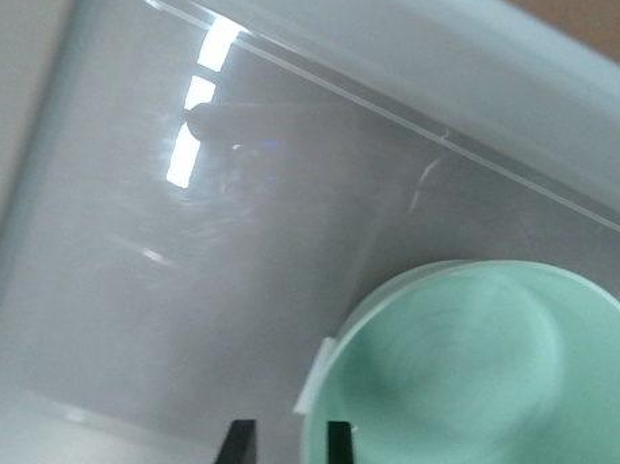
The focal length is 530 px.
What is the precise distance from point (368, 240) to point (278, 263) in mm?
35

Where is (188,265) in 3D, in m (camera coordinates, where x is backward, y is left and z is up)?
(-0.197, 0.045, -0.013)

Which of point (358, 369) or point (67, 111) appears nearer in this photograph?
point (67, 111)

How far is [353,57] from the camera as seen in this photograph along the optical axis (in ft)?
0.604

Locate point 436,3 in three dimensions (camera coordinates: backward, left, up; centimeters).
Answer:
(-12.3, -3.0, 5.3)

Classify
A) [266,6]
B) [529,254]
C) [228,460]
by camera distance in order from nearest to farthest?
[228,460] → [266,6] → [529,254]

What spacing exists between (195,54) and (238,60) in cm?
1.5

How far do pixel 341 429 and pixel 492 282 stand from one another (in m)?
0.087

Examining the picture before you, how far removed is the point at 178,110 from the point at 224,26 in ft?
0.106

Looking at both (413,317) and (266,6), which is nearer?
(266,6)

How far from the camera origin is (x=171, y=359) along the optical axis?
8.06 inches

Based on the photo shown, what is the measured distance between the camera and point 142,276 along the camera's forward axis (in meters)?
0.197

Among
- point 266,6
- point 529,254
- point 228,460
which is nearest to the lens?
point 228,460

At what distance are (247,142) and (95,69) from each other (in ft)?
0.184

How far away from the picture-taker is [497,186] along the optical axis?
0.195 metres

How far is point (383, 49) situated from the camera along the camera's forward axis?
0.603 feet

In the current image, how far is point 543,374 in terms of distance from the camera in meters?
0.210

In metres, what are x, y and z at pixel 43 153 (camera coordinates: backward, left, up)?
(-0.186, 0.093, 0.027)

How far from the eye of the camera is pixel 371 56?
0.604 feet

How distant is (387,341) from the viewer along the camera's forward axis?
20.6 cm

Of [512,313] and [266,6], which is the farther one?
[512,313]

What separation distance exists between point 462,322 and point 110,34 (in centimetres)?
16.5

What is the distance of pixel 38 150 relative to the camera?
185 millimetres
